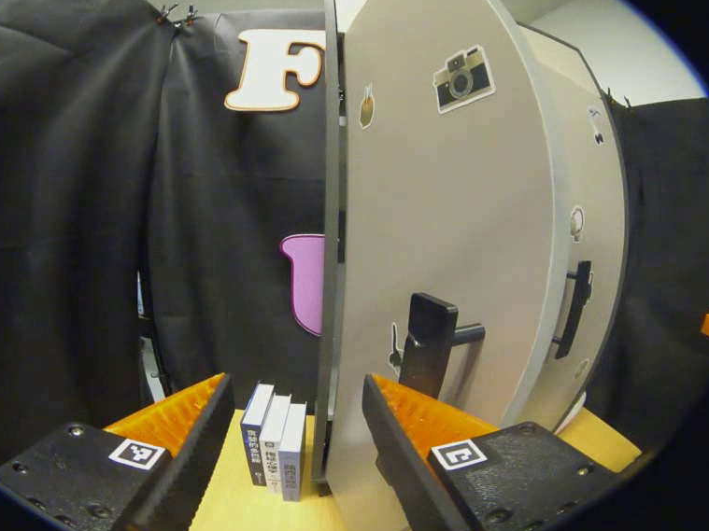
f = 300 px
farther from camera: the surface at <167, 114> than the surface at <167, 424>? Reply YES or NO. YES
quick q: the surface at <369, 337> farther from cam than the surface at <121, 150>? Reply YES or NO. NO
Let me know the depth of the surface at <162, 376>. Report lengths in inches. Roughly is fine. Just the number. 26
Please report the distance between the lens and the surface at <101, 166>. Report lengths in inches. Roughly is fine. Just the number. 15
What's the 3D distance the surface at <306, 38> to the surface at <101, 166>, in inches? Roughly is fine. Just the number. 24
What is the distance between the camera and the surface at <306, 38>, in inches? Roughly is fine. Just the number. 21
